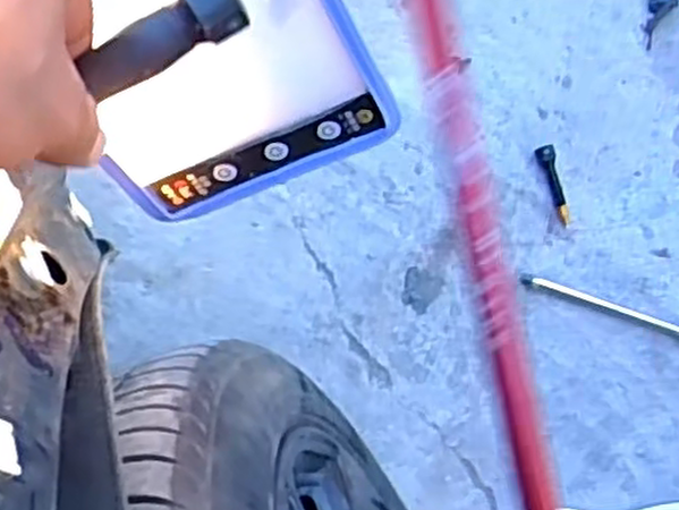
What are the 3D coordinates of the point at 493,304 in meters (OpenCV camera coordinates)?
(0.045, 0.014, 0.237)

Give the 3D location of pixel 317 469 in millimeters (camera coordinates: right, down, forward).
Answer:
(-17, 176, 689)

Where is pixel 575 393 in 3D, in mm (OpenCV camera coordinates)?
(262, 155, 903)

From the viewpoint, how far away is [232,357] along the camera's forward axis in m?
0.583

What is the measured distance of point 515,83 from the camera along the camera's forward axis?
0.876 m

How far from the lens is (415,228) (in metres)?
0.895

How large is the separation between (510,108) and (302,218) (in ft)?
0.831

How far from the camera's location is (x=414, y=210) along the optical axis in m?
0.896

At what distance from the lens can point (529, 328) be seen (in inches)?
35.57

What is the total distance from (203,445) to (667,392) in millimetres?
638

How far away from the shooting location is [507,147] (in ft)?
2.907

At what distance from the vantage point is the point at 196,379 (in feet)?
1.693

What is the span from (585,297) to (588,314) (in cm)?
2.0

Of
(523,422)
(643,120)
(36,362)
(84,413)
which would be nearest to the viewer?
(523,422)

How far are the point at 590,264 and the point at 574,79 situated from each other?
201mm

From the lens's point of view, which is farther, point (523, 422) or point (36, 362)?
point (36, 362)

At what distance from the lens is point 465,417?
91.5 centimetres

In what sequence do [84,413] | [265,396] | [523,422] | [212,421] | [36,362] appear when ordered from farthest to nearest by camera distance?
[265,396] → [212,421] → [84,413] → [36,362] → [523,422]

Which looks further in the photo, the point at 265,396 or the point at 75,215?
the point at 265,396

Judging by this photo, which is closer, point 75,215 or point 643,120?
point 75,215

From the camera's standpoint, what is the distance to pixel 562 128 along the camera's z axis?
2.881 ft

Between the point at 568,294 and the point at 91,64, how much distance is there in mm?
713

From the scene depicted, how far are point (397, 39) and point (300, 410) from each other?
1.414 feet
